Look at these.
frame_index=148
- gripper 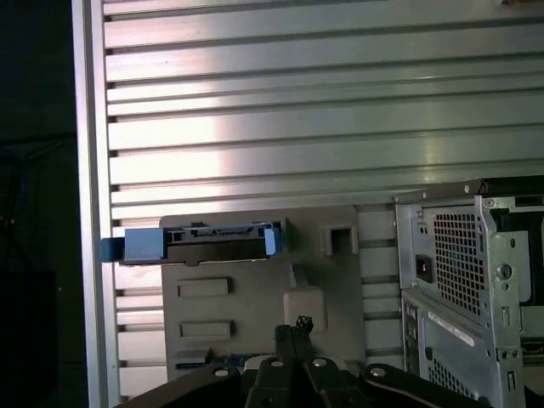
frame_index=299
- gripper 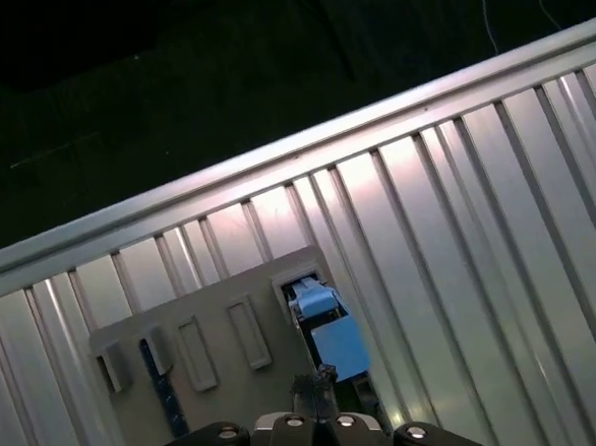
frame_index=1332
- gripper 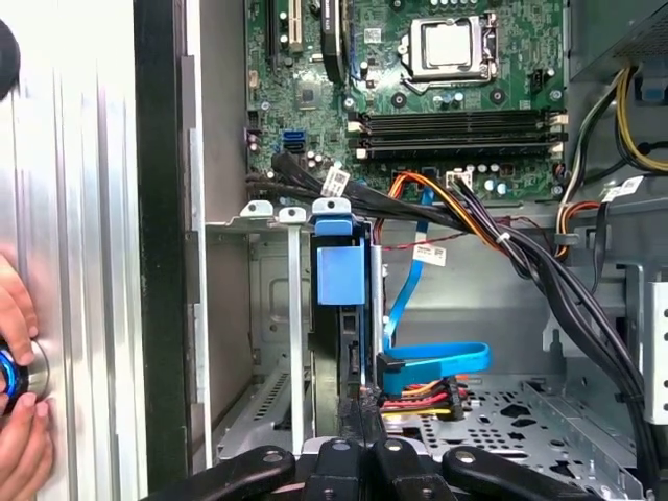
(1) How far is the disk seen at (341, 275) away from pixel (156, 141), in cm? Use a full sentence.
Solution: The real-world distance between the disk seen at (341, 275) and pixel (156, 141) is approximately 9.8 centimeters.
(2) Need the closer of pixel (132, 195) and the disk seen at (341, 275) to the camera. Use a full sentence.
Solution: Looking at pixel (132, 195) and the disk seen at (341, 275), what sits nearer the lens is the disk seen at (341, 275).
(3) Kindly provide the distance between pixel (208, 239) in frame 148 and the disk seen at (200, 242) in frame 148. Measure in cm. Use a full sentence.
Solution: The 3D distance between pixel (208, 239) in frame 148 and the disk seen at (200, 242) in frame 148 comes to 0.6 centimeters.
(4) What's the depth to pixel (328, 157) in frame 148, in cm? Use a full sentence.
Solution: The z-distance from the camera to pixel (328, 157) in frame 148 is 37.4 centimeters.
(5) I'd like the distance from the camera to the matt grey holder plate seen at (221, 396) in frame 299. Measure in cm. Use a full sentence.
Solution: The z-distance from the camera to the matt grey holder plate seen at (221, 396) in frame 299 is 32.2 centimeters.
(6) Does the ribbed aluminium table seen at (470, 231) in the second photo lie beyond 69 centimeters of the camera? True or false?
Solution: False.
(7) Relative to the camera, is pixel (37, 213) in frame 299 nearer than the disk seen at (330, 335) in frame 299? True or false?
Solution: False.
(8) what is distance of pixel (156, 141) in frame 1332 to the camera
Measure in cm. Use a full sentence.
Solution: Relative to the camera, pixel (156, 141) in frame 1332 sits at a depth of 17.3 centimeters.
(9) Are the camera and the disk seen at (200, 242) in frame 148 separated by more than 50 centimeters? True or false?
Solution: False.
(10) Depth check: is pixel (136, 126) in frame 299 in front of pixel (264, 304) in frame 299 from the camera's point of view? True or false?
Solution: False.
